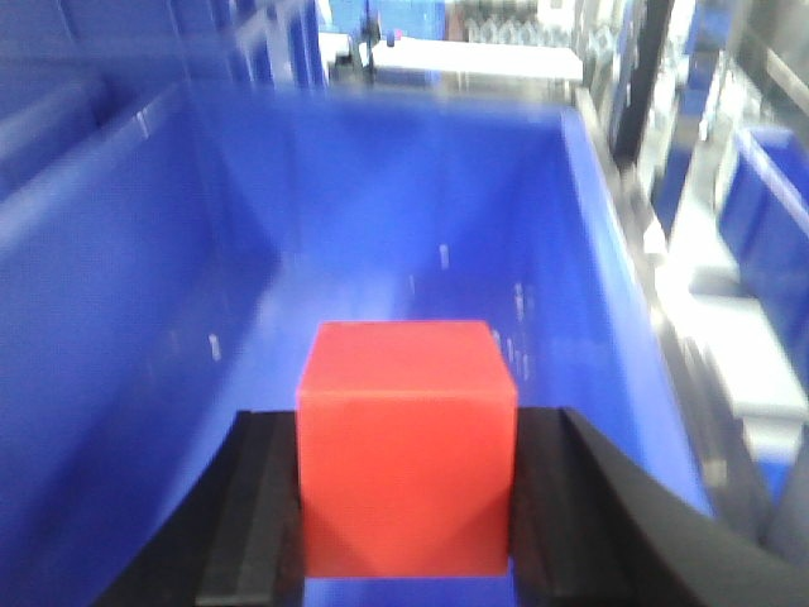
Find which of the blue bin at (178, 259) and the red block at (408, 404) lies farther from the camera. -> blue bin
How wide is the red block at (408, 404), so I know how far to open the claw in meters? -> 0.034
